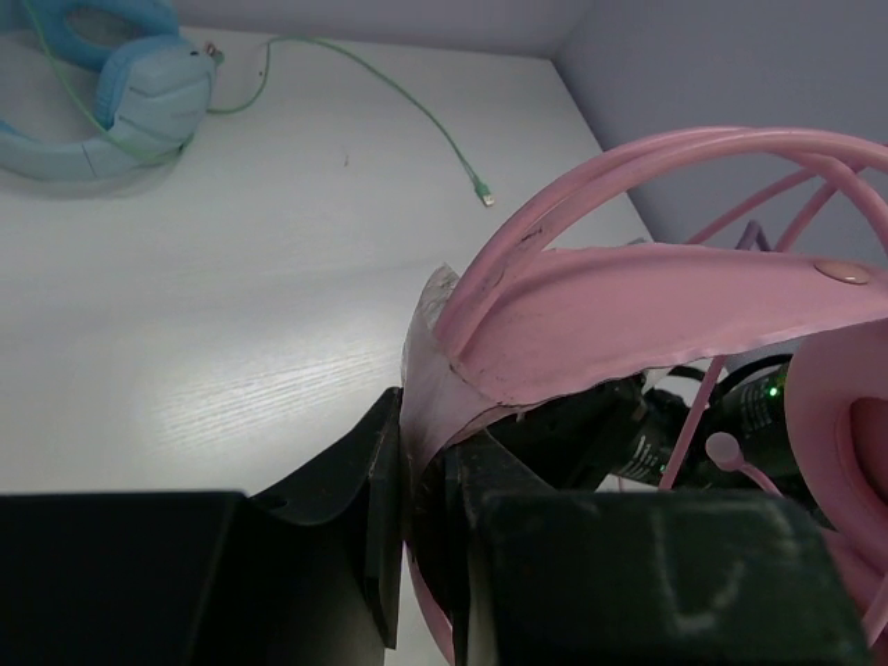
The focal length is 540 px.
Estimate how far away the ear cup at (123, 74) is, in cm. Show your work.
Real size ≈ 8.3 cm
Endpoints: (94, 110), (157, 36)
Apparent size = sqrt((157 - 94)^2 + (110 - 36)^2) = 97 px
Distance = focal length * real size / apparent size = 540 * 8.3 / 97 = 46.2 cm
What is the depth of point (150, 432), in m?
0.414
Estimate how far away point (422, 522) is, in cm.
10.9
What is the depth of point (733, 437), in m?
0.297
